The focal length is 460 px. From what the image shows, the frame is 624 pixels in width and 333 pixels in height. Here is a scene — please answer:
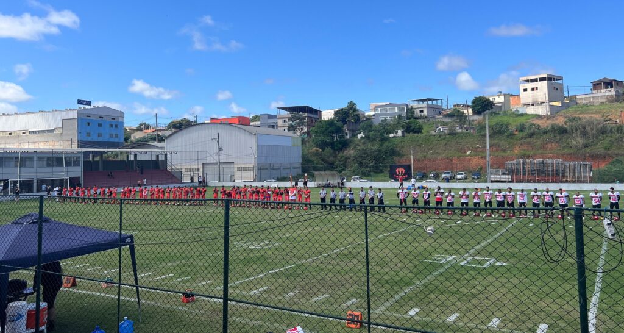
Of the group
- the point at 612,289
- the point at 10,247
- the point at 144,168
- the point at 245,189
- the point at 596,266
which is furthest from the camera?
the point at 144,168

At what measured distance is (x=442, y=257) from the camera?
1202cm

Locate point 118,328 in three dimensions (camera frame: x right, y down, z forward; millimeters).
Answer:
(-2642, 2209, 6340)

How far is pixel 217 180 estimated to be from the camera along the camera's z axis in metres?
56.3

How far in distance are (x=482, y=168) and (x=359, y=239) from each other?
4638 cm

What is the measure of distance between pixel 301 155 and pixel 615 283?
59.4m

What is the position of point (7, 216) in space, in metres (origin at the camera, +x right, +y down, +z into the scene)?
(-12.86, 2.12, 19.61)

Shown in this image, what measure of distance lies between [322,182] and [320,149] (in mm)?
28806

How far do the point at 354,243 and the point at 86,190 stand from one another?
87.2 ft

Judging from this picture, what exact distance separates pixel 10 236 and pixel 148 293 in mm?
3434

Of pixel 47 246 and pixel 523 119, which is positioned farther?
pixel 523 119

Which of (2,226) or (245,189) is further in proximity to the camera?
(245,189)

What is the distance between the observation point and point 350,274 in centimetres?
1070

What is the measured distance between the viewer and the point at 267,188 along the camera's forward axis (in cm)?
3006

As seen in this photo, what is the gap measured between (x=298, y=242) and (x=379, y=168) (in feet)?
138

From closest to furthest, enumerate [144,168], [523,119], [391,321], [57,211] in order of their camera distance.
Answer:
1. [391,321]
2. [57,211]
3. [144,168]
4. [523,119]

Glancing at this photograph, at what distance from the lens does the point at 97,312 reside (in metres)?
8.23

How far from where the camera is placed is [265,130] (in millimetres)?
63844

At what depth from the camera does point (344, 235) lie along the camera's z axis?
53.3ft

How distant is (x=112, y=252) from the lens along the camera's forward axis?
1336 cm

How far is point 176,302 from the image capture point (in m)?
8.80

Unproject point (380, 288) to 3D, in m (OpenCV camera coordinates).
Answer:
(1.39, 2.47, 9.44)

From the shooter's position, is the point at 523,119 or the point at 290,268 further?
the point at 523,119
